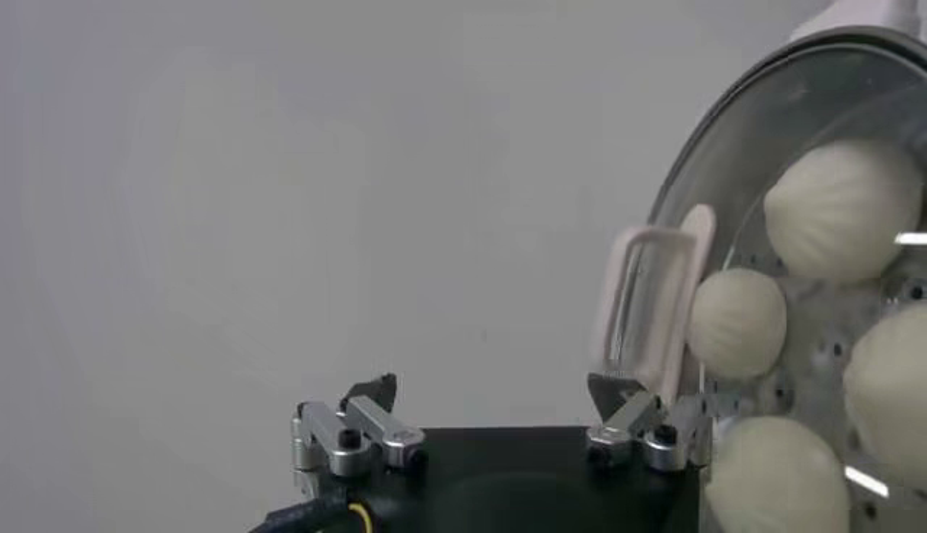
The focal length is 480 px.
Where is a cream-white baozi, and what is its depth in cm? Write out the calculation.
Pixel: (842, 202)
Endpoints: (842, 141), (842, 281)
Apparent size = 281 − 141 = 140 px
True size ≈ 7.4 cm
Distance = focal length × true size ÷ apparent size = 480 × 7.4 ÷ 140 = 25.4 cm
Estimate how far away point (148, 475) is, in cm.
59.7
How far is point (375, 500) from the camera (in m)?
0.140
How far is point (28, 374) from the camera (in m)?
0.604
